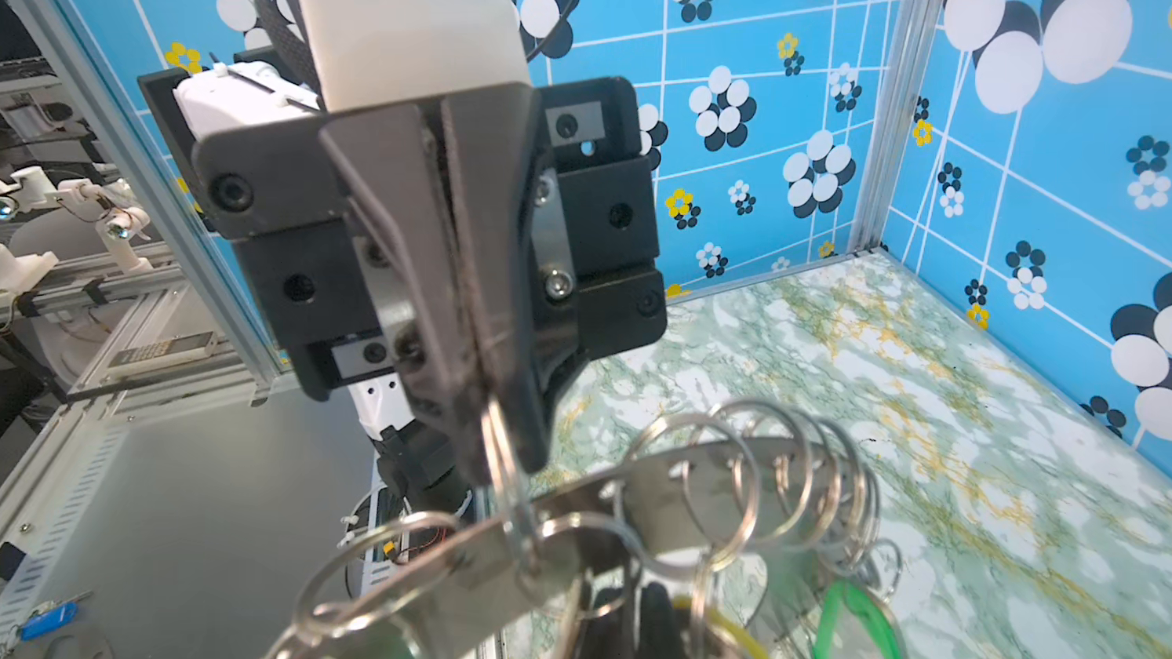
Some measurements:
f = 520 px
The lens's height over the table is 20.3 inches.
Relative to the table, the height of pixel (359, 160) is 18.7 inches.
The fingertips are 16.5 inches off the table.
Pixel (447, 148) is 18.7 inches above the table.
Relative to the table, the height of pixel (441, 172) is 18.6 inches.
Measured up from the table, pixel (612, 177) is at 17.9 inches.
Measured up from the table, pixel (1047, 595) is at 0.0 inches.
